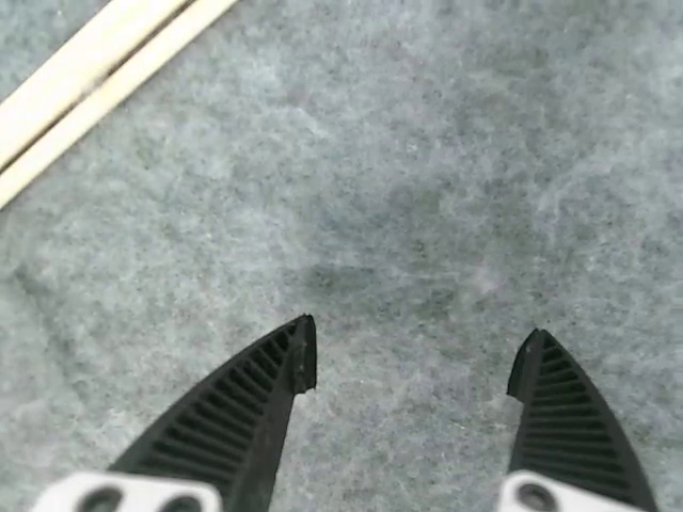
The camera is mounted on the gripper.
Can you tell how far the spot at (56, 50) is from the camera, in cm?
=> 12.9 cm.
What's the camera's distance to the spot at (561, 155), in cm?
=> 12.9 cm.
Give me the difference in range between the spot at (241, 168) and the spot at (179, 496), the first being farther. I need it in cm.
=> 5.9 cm.
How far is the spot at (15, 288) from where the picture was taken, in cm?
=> 13.5 cm.
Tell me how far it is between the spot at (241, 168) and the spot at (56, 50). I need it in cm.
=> 5.8 cm.
